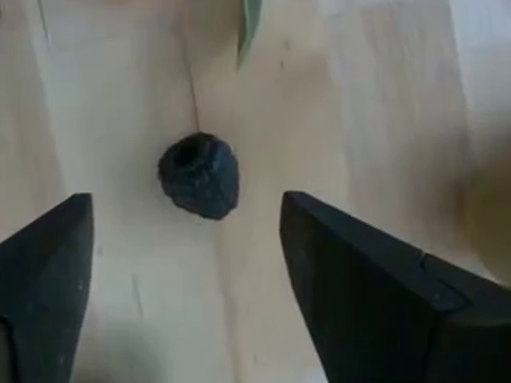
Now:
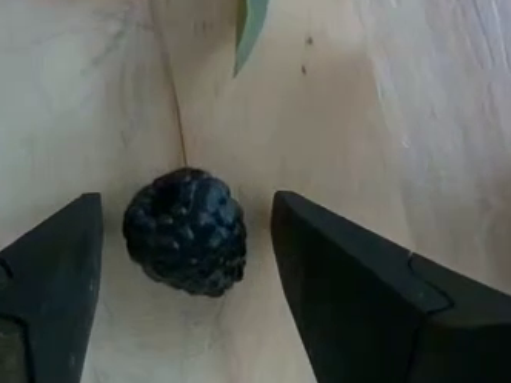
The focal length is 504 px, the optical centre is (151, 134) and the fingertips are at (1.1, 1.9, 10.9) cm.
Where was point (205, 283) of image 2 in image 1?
[212, 210]
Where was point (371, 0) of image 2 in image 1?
[333, 17]
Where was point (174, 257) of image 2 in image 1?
[192, 192]
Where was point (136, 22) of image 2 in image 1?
[166, 29]
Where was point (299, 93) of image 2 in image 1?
[278, 82]
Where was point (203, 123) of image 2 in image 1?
[212, 101]
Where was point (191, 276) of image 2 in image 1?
[203, 204]
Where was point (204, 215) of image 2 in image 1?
[214, 165]
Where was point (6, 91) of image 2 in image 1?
[74, 78]
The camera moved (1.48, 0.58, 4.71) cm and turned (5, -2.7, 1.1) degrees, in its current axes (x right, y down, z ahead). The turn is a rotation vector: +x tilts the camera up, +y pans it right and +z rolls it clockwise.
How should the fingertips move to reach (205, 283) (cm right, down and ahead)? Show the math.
Same point in image 1: (212, 210)
Lens distortion: small
With the camera's turn undone = (212, 210) rotated by (-5, 2.7, -1.1) degrees = (239, 255)
Parallax in x = 239 - 205 = 34 px
Pixels from centre = 239 - 151 = 88 px
Depth = (focal length * move right - pixels from centre * move ahead) / parallax = (504 * 1.48 - 88 * 4.71) / 34 = (745.92 - 414.48) / 34 = 331.44 / 34 = 9.7 cm
Right of the camera = (x - centre x) * depth / focal length = (205 - 151) * 9.7 / 504 = 1.0 cm
Down from the camera = (y - centre y) * depth / focal length = (283 - 134) * 9.7 / 504 = 2.9 cm
Offset = (right, down, depth) - fingertips = (1.0, 2.9, 9.7) - (1.1, 1.9, 10.9) = (-0.1, 1.0, -1.2) cm
Between the fingers? yes
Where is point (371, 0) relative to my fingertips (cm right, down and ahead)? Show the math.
Same point in image 1: (333, 17)
Lens distortion: small
With the camera's turn undone = (333, 17) rotated by (-5, 2.7, -1.1) degrees = (355, 57)
Parallax in y = 57 - 0 = 57 px
Pixels from centre = 57 - 134 = -77 px
Depth = (focal length * move down - pixels from centre * move ahead) / parallax = (504 * 0.58 - (-77) * 4.71) / 57 = (292.32 - (-362.67)) / 57 = 654.99 / 57 = 11.5 cm
Right of the camera = (x - centre x) * depth / focal length = (371 - 151) * 11.5 / 504 = 5.0 cm
Down from the camera = (y - centre y) * depth / focal length = (0 - 134) * 11.5 / 504 = -3.1 cm
Offset = (right, down, depth) - fingertips = (5.0, -3.1, 11.5) - (1.1, 1.9, 10.9) = (3.9, -5.0, 0.6) cm
Between the fingers? no
